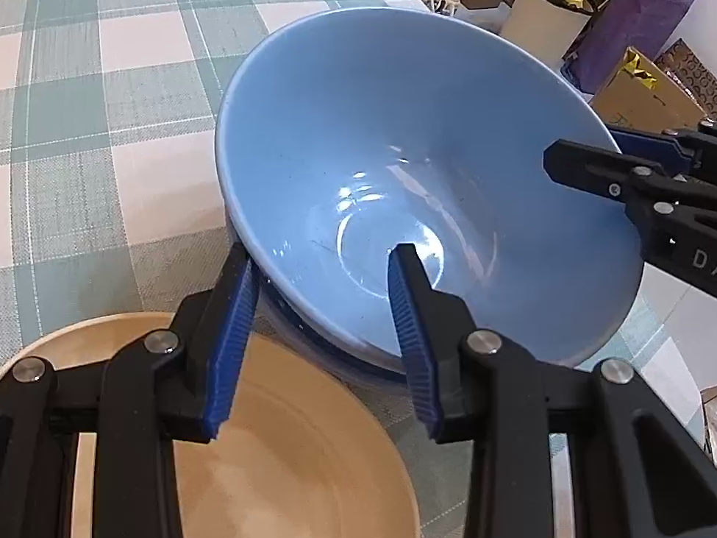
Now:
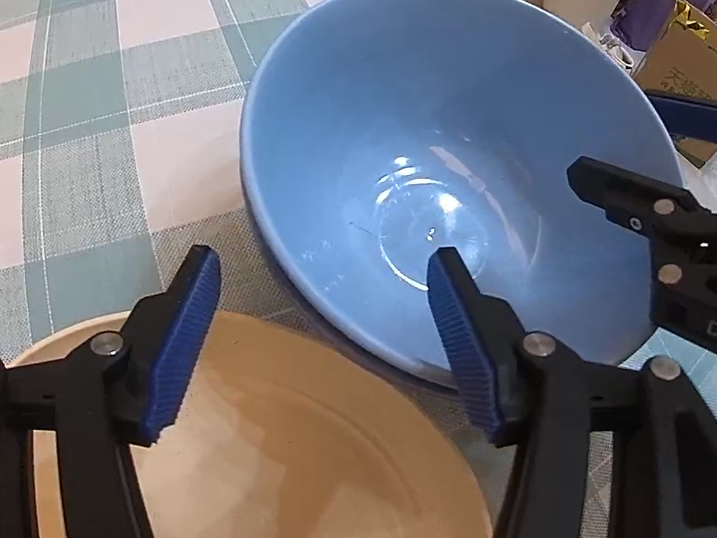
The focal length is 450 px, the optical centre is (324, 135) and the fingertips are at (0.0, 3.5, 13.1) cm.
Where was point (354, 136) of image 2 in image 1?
[319, 147]
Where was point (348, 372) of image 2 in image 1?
[301, 370]
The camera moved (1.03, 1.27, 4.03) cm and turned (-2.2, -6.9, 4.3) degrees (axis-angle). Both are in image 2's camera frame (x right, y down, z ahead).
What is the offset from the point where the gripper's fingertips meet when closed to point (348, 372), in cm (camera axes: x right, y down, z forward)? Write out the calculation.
In image 1: (301, 370)
Lens distortion: too large to triangulate
Depth by eye ≈ 15.4 cm
Right of the camera ≈ 0.9 cm
Down from the camera ≈ 9.0 cm
From the fingertips = (right, down, depth) − fingertips = (0.9, 9.0, 15.4) − (0.0, 3.5, 13.1) = (0.9, 5.5, 2.3) cm
Would the fingertips close on that exact spot? no
